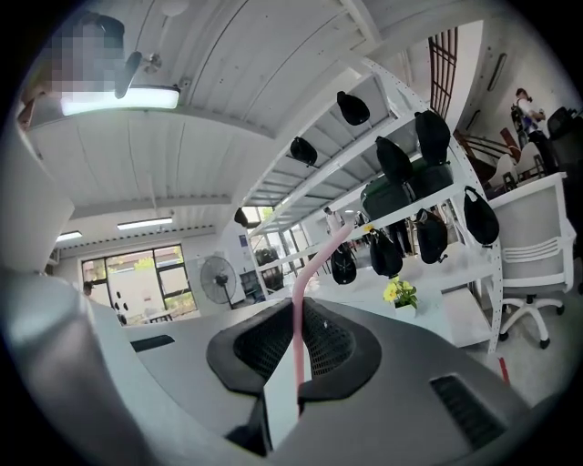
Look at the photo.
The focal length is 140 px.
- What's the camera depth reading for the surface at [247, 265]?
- 4.52 meters
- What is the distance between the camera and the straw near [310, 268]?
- 0.10 meters
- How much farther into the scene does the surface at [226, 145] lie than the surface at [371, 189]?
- 1.00 meters
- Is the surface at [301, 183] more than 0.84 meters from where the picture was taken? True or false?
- true
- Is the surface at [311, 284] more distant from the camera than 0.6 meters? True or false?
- true
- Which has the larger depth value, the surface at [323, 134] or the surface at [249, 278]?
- the surface at [249, 278]
